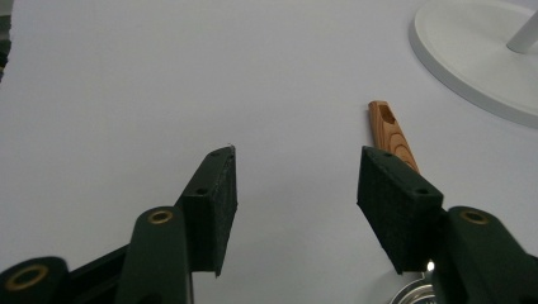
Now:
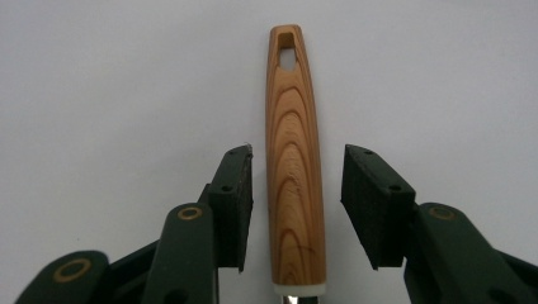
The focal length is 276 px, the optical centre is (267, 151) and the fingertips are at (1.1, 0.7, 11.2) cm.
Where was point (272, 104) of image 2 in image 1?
[385, 141]
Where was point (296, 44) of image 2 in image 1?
[391, 111]
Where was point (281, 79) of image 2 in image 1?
[388, 127]
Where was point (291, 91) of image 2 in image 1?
[397, 135]
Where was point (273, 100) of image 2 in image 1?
[386, 139]
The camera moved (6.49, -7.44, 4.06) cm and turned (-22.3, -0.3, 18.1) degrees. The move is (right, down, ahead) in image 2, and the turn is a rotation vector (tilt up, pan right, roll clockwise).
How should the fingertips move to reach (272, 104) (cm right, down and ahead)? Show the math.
Match in image 1: (385, 141)
Lens distortion: small
With the camera's turn undone = (385, 141) rotated by (22.3, 0.3, -18.1) degrees = (373, -16)
Disparity in y = -16 − 104 = -120 px
Pixels from centre = -16 − 151 = -167 px
Depth = (focal length × move down − pixels from centre × move ahead) / disparity = (276 × (-7.44) − (-167) × 4.06) / (-120) = (-2053.44 − (-678.02)) / (-120) = -1375.42 / (-120) = 11.5 cm
Right of the camera = (x − centre x) × depth / focal length = (272 − 267) × 11.5 / 276 = 0.2 cm
Down from the camera = (y − centre y) × depth / focal length = (104 − 151) × 11.5 / 276 = -2.0 cm
From the fingertips = (right, down, depth) − fingertips = (0.2, -2.0, 11.5) − (1.1, 0.7, 11.2) = (-0.9, -2.7, 0.3) cm
Between the fingers? no
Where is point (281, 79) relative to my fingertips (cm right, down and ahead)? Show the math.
Match in image 1: (388, 127)
Lens distortion: small
With the camera's turn undone = (388, 127) rotated by (22.3, 0.3, -18.1) degrees = (374, -35)
Disparity in y = -35 − 79 = -114 px
Pixels from centre = -35 − 151 = -186 px
Depth = (focal length × move down − pixels from centre × move ahead) / disparity = (276 × (-7.44) − (-186) × 4.06) / (-114) = (-2053.44 − (-755.16)) / (-114) = -1298.28 / (-114) = 11.4 cm
Right of the camera = (x − centre x) × depth / focal length = (281 − 267) × 11.4 / 276 = 0.6 cm
Down from the camera = (y − centre y) × depth / focal length = (79 − 151) × 11.4 / 276 = -3.0 cm
From the fingertips = (right, down, depth) − fingertips = (0.6, -3.0, 11.4) − (1.1, 0.7, 11.2) = (-0.5, -3.7, 0.2) cm
Between the fingers? no
